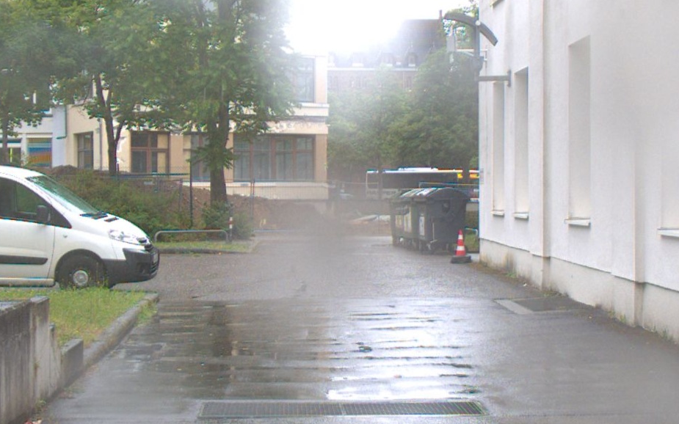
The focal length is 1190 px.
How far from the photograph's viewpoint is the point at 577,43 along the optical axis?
15749mm

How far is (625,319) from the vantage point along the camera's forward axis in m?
13.3

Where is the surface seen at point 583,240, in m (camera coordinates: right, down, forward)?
(3.17, 0.36, 15.50)

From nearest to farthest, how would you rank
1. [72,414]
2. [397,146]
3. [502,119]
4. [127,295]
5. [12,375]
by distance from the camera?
[12,375] → [72,414] → [127,295] → [502,119] → [397,146]

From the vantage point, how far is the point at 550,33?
17201mm

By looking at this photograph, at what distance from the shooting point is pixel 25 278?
16.9 meters

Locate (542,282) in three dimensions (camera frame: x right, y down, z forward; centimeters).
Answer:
(296, 99, 1747)

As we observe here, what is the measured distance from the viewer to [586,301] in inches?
610

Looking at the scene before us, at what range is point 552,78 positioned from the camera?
17236 mm

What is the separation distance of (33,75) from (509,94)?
17.3m

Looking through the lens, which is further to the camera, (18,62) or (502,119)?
(18,62)

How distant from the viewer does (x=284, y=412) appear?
28.3 feet

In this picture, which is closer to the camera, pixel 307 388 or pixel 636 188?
pixel 307 388

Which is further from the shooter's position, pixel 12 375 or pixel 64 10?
pixel 64 10

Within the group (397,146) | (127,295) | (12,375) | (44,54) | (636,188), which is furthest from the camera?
(397,146)

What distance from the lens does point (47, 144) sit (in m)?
65.7

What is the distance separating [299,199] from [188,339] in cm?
5319

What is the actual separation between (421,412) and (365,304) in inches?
281

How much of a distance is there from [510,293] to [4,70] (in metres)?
22.8

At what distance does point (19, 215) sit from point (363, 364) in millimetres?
7802

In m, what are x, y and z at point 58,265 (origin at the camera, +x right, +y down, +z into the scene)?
(-4.06, 0.73, 16.98)

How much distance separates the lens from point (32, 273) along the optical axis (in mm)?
16925

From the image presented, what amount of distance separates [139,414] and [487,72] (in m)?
15.3
